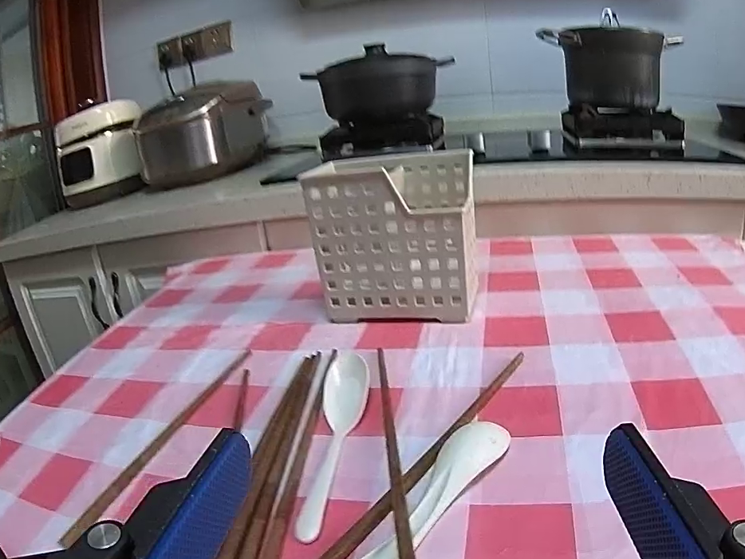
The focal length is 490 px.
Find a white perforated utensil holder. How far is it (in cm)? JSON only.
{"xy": [392, 221], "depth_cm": 43.2}
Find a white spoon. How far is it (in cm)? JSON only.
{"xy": [348, 376], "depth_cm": 37.7}
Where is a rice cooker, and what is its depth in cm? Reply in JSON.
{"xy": [100, 167], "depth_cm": 94.1}
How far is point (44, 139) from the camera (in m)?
1.124
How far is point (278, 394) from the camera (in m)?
0.376
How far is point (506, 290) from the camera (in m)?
0.517
